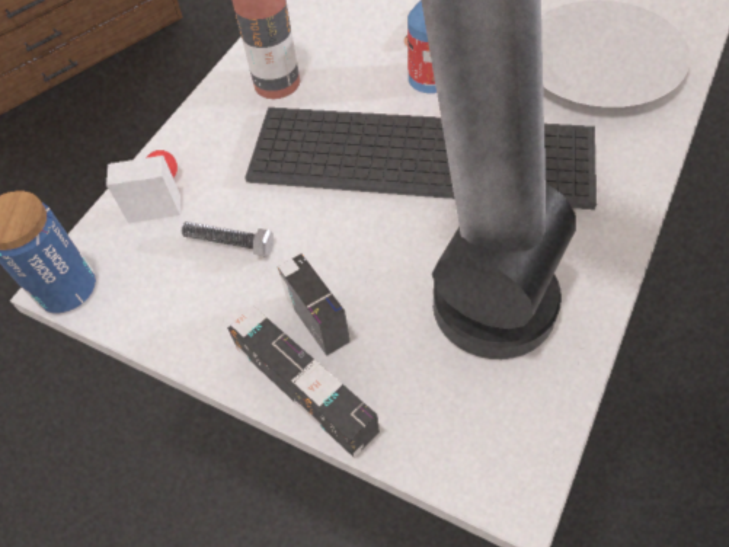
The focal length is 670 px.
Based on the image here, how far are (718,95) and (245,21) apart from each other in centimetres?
150.8

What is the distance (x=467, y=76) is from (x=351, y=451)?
1.204 feet

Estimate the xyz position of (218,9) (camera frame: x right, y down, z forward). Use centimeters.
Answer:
(-48.3, -87.2, 223.6)

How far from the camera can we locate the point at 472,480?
643mm

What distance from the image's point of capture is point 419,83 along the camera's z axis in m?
0.938

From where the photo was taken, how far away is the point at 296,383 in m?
0.657

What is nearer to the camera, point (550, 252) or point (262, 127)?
point (550, 252)

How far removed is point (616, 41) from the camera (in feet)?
3.201

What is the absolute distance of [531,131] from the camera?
1.691 feet

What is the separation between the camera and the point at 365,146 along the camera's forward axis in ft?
2.881

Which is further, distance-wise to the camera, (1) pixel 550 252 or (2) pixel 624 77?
(2) pixel 624 77

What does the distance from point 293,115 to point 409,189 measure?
204mm

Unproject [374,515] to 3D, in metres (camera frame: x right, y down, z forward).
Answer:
(0.019, 0.471, 1.295)

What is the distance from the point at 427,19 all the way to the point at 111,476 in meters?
1.223

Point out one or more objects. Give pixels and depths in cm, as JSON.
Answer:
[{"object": "keyboard", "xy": [396, 154], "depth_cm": 86.3}, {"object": "box", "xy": [144, 189], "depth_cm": 80.4}]

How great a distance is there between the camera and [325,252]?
805 mm

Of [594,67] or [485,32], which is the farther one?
[594,67]

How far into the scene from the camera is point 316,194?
2.810 feet
